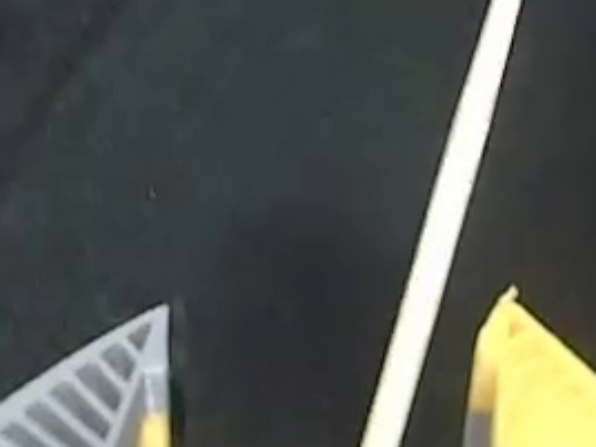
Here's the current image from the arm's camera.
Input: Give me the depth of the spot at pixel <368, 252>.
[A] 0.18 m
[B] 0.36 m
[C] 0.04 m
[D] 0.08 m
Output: A
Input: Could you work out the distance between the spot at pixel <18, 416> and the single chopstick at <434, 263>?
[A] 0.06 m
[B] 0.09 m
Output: B
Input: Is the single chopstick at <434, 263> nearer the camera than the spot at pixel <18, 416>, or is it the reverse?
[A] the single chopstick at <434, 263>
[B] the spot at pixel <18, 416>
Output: B
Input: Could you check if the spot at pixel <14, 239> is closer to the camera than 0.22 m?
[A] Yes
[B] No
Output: A
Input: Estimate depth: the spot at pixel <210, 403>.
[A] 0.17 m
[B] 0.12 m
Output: A
